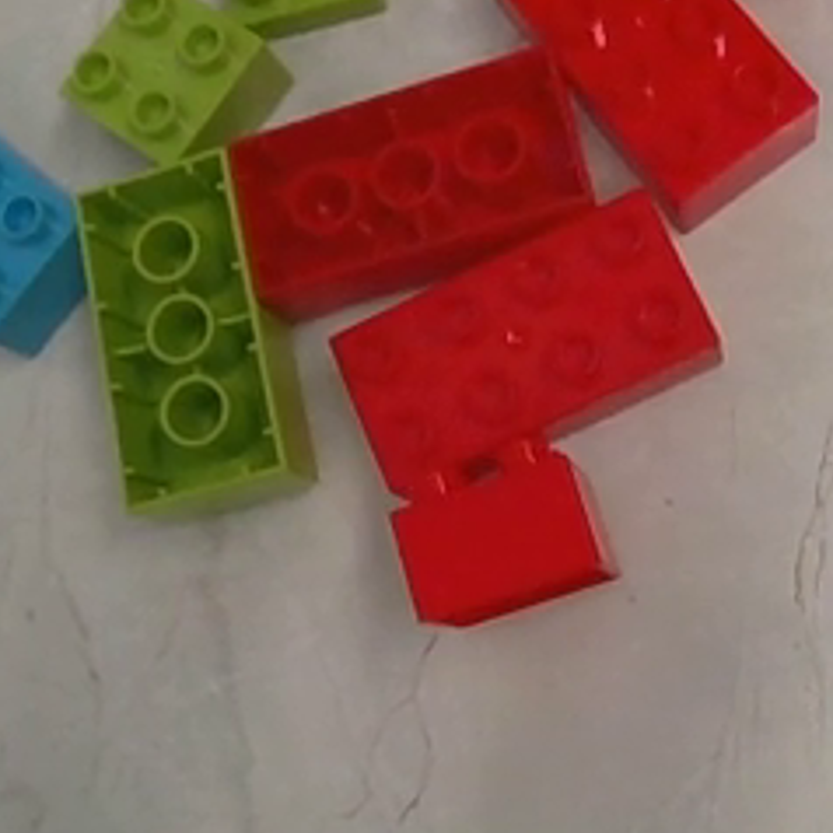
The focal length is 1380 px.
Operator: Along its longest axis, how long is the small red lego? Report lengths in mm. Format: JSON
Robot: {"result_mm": 32}
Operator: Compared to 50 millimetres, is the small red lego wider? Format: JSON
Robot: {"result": false}
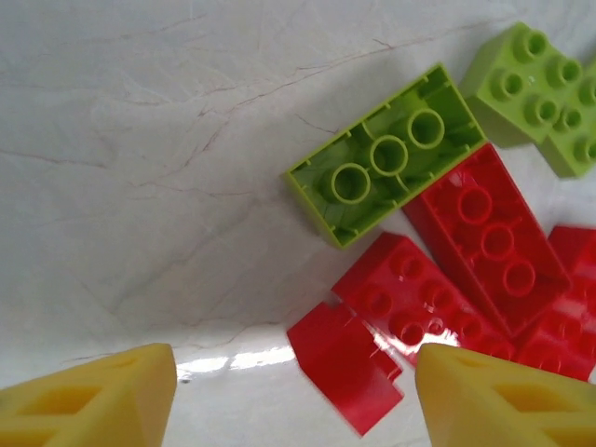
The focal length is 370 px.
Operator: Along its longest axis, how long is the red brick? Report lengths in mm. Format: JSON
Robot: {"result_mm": 42}
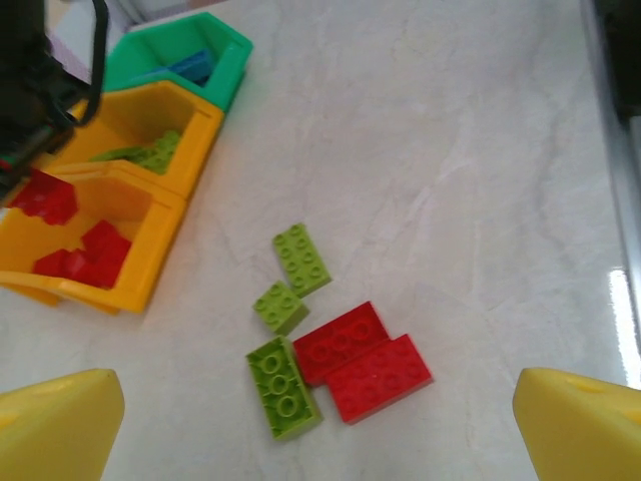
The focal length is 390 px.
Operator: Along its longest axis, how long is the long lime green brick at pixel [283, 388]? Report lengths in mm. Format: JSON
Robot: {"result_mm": 65}
